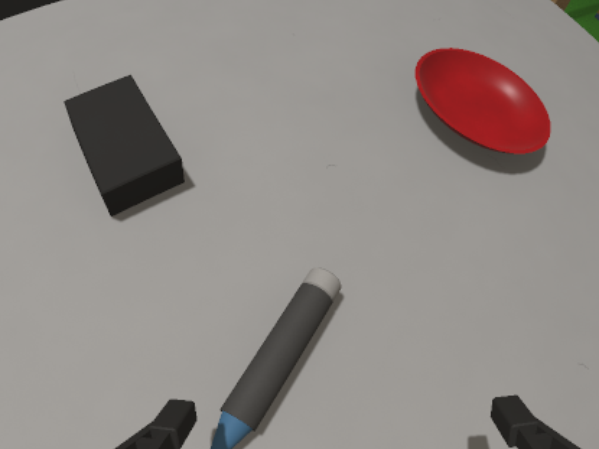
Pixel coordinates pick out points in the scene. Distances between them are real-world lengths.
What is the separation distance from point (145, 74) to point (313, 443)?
0.228 meters

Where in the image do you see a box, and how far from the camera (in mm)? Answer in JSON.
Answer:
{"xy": [124, 145], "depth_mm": 199}

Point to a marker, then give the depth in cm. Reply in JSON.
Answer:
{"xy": [273, 363], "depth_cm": 16.0}

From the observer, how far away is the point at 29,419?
14.6cm

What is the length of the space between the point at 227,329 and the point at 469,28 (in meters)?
0.328

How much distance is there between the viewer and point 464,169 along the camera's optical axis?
24.8 centimetres

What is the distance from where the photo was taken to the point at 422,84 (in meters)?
0.263

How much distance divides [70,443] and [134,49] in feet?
0.779

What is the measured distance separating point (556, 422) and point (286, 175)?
0.608 ft

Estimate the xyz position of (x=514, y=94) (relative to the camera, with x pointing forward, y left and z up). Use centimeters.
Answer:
(28.4, -15.5, 9.5)

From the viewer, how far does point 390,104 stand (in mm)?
269

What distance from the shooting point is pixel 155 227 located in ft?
0.660

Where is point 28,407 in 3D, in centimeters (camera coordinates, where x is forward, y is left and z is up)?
(14.8, 11.4, -7.5)

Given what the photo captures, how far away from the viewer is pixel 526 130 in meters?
0.268

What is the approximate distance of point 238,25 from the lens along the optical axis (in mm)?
294

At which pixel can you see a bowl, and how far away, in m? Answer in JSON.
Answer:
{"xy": [482, 101], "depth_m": 0.281}

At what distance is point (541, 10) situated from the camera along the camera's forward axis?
0.407 metres
